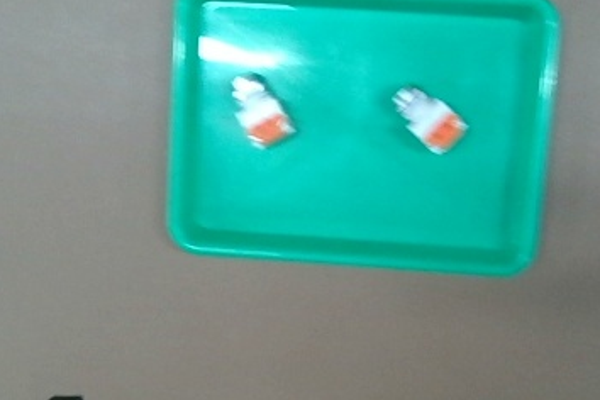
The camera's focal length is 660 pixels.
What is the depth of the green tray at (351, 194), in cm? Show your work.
True span ≈ 34.0 cm
Edge pixels: (172, 113), (548, 135)
Span in pixels = √((548 − 172)² + (135 − 113)²) = 377 px
Distance from the camera = focal length × true span ÷ span in pixels = 660 × 34.0 ÷ 377 = 59.5 cm
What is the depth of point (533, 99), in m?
0.592
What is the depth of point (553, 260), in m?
0.623
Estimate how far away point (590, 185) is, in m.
0.612
